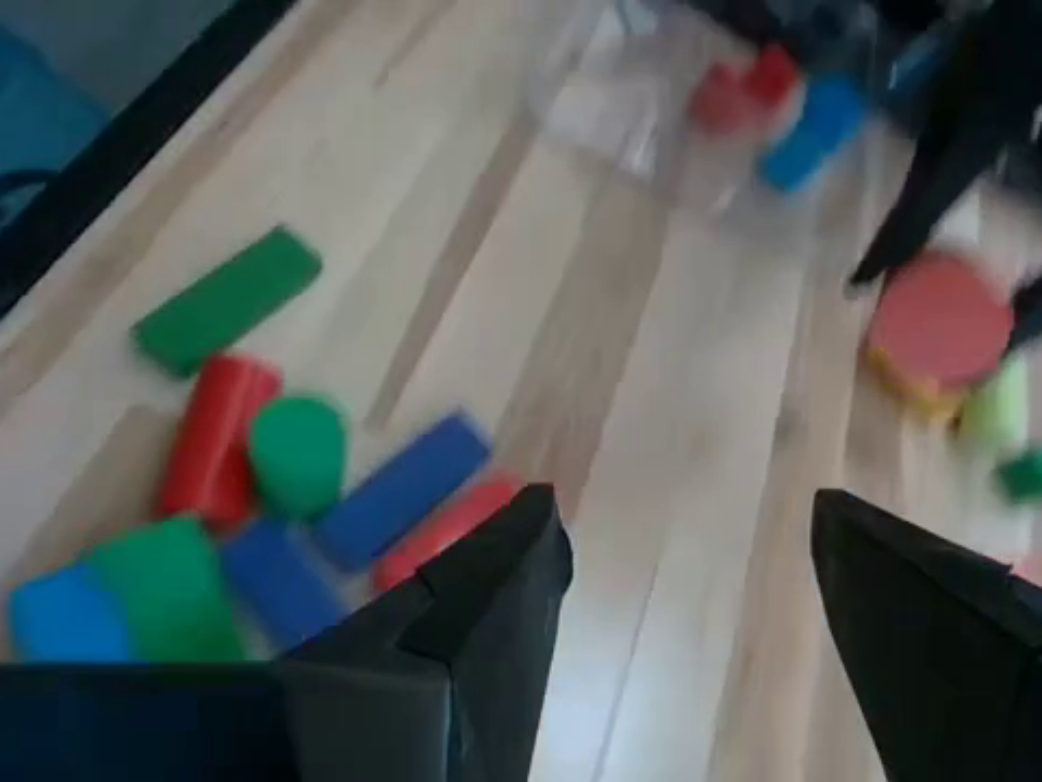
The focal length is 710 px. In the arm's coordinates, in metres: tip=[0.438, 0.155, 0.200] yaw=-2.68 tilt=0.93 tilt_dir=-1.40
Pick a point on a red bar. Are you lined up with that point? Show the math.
Red bar: pixel (207, 485)
Where the gripper would land if lowered vertically: (464, 684)
Gap right in the image ≈ -0.099 m
Gap up in the image ≈ 0.054 m
Image right, in the arm's axes = (cos(yaw), sin(yaw)) = (cos(-2.68), sin(-2.68)) = (-0.895, -0.445)
Image up, in the arm's axes = (-sin(yaw), cos(yaw)) = (0.445, -0.895)
Move = gap right × image right + gap up × image up = -0.099 × (-0.895, -0.445) + 0.054 × (0.445, -0.895) = (0.113, -0.004) m
Target = tip + move = (0.438, 0.155) + (0.113, -0.004) = (0.551, 0.151) m
Length of the move = √(0.113² + (-0.004)²) = 0.113 m
Lined up (within 0.02 m)? 0.113 ≥ 0.02, so no
